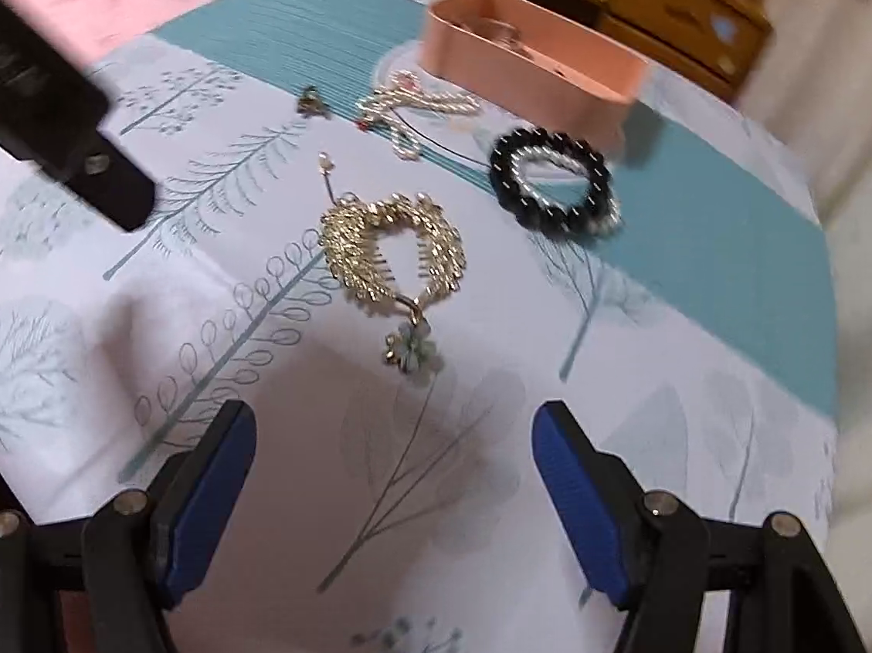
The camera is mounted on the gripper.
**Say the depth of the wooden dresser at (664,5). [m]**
0.76 m

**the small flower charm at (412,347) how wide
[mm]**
23 mm

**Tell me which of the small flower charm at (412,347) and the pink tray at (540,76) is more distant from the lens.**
The pink tray

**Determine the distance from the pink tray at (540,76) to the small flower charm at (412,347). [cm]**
21 cm

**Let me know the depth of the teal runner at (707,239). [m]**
0.28 m

